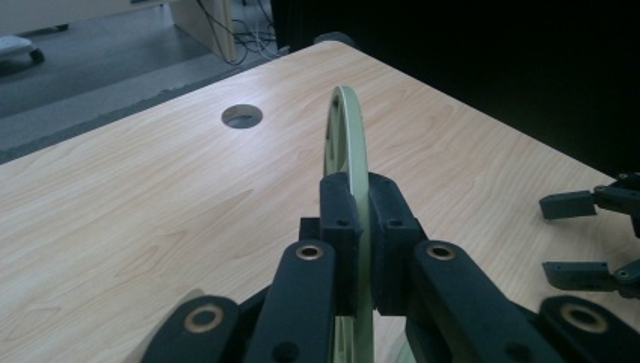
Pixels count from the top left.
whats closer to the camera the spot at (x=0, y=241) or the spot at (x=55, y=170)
The spot at (x=0, y=241)

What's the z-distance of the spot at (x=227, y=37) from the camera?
Around 150.1 cm

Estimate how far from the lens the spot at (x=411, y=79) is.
Around 48.5 cm

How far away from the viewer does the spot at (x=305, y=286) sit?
Around 6.2 cm

